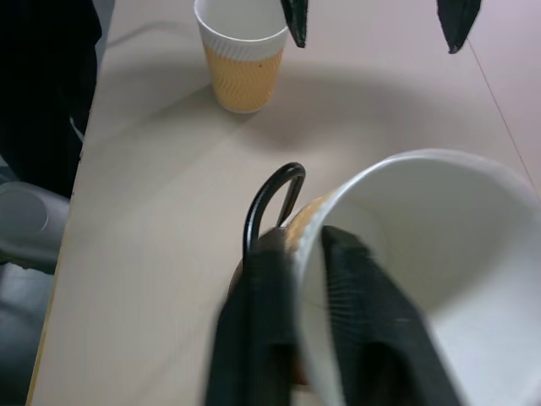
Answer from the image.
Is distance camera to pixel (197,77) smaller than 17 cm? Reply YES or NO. NO
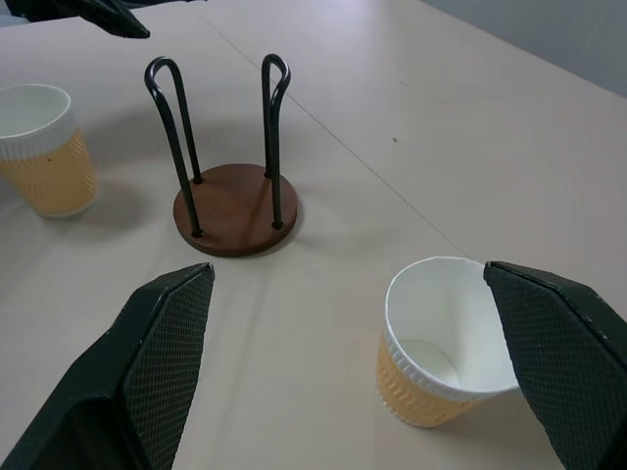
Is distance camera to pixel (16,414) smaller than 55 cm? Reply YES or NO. YES
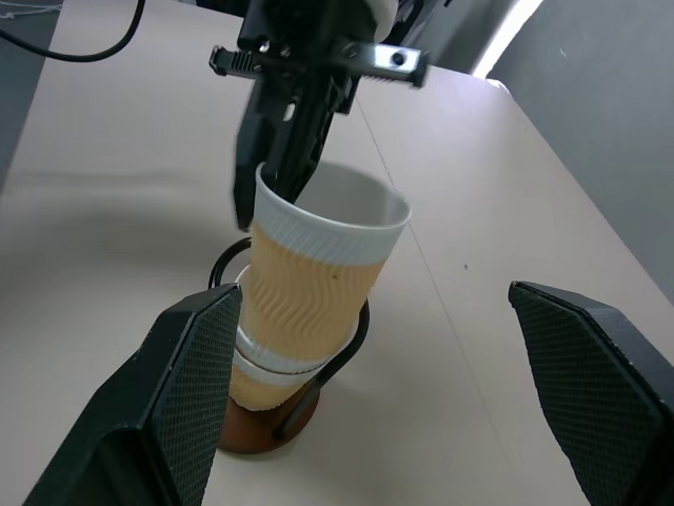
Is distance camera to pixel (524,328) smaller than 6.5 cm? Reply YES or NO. NO
